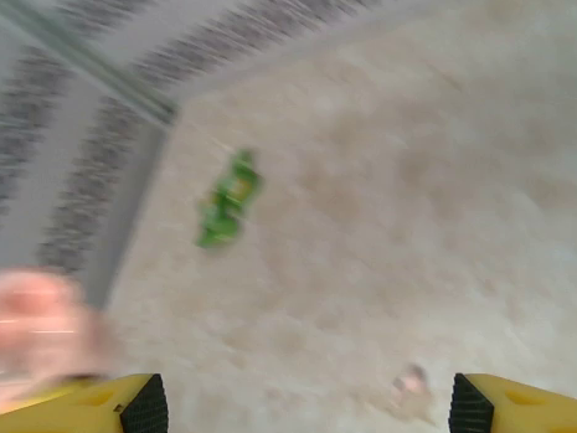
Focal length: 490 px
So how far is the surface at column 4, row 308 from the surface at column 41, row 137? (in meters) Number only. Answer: 0.657
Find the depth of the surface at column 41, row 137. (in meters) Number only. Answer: 0.744
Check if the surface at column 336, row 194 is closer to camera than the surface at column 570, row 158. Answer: no
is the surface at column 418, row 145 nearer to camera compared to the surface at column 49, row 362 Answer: no
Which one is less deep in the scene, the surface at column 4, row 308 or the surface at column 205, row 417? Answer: surface at column 4, row 308
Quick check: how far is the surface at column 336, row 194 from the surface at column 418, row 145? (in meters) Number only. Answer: 0.101
